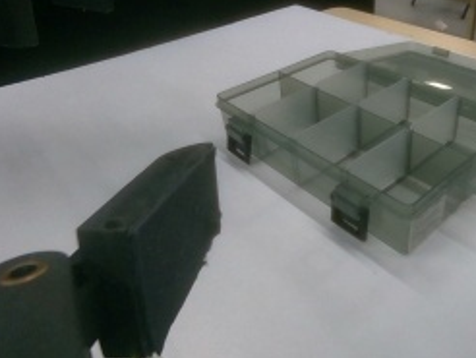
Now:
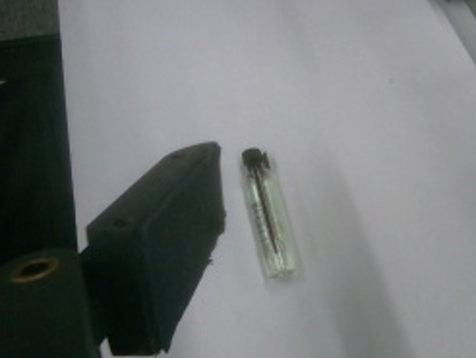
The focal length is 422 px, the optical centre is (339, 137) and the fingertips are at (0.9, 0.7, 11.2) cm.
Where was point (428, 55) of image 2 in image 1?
[244, 200]
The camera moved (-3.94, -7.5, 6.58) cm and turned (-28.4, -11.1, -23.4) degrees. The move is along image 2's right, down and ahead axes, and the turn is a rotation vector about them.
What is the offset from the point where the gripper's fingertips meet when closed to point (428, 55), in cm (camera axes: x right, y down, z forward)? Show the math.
Match in image 1: (244, 200)
Lens distortion: small
Corrected for the turn = (244, 200) rotated by (28.4, 11.1, 23.4) degrees = (350, -38)
Disparity in y = -38 - 55 = -93 px
Pixels from centre = -38 - 137 = -175 px
Depth = (focal length * move down - pixels from centre * move ahead) / disparity = (422 * (-7.5) - (-175) * 6.58) / (-93) = (-3165 - (-1151.5)) / (-93) = -2013.5 / (-93) = 21.7 cm
Right of the camera = (x - centre x) * depth / focal length = (428 - 339) * 21.7 / 422 = 4.6 cm
Down from the camera = (y - centre y) * depth / focal length = (55 - 137) * 21.7 / 422 = -4.2 cm
From the fingertips = (right, down, depth) - fingertips = (4.6, -4.2, 21.7) - (0.9, 0.7, 11.2) = (3.7, -4.9, 10.5) cm
Between the fingers? no
